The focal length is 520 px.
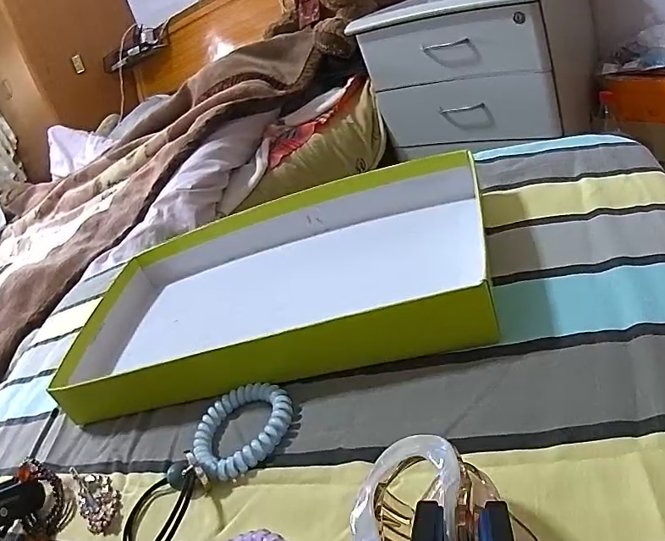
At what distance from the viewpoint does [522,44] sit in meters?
0.855

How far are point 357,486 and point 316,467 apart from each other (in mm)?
23

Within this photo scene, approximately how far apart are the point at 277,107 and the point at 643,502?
3.594 feet

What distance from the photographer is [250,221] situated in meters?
0.384

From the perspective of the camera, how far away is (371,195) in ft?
1.168

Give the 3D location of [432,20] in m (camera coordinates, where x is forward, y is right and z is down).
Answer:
(0.922, 0.162, -0.493)

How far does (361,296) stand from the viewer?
29.0cm

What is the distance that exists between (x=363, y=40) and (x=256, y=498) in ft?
3.324

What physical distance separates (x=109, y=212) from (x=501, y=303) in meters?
0.998

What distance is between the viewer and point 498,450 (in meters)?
0.175

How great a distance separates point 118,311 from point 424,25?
2.688 ft

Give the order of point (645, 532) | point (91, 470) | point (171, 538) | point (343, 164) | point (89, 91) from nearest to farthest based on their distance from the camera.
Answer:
1. point (645, 532)
2. point (171, 538)
3. point (91, 470)
4. point (343, 164)
5. point (89, 91)

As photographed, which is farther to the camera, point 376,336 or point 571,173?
point 571,173

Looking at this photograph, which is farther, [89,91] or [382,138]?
[89,91]

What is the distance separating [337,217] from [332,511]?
22.5 centimetres

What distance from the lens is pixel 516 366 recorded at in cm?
20.5

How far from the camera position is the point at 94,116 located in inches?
82.93

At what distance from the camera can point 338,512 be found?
18.2 cm

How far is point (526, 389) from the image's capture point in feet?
0.634

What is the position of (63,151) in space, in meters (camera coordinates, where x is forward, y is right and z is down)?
(1.964, -1.149, -0.551)

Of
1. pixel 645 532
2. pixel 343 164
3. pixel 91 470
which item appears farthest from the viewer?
pixel 343 164

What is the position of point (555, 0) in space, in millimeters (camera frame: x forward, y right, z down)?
(870, 391, -561)

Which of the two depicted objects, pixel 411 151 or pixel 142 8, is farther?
pixel 142 8
